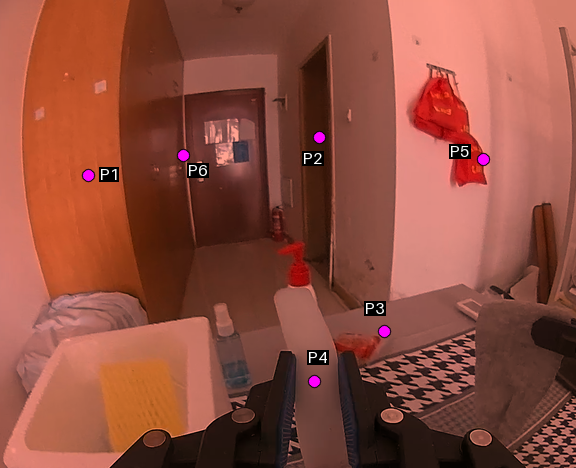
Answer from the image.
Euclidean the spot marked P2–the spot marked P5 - 159 cm.
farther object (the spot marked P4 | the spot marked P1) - The spot marked P1.
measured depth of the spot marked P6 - 341 cm.
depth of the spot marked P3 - 49 cm.
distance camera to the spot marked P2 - 270 cm.
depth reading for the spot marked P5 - 144 cm.
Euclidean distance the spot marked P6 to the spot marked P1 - 243 cm.
